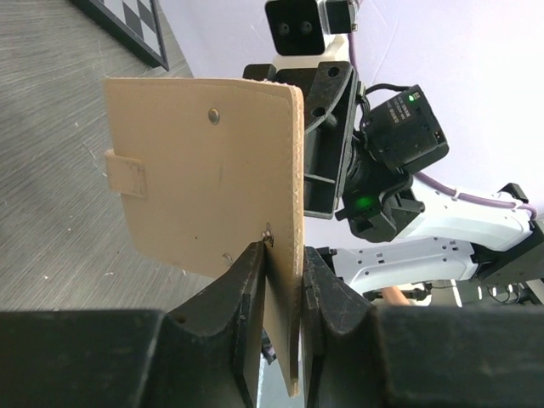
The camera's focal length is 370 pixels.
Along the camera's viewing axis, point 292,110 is 0.109 m out.
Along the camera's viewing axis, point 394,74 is 0.671 m out.
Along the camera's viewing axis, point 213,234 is 0.167 m out.
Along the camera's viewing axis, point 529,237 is 0.433 m out.
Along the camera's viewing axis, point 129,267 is 0.344 m out.
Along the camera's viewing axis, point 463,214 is 0.398 m out.
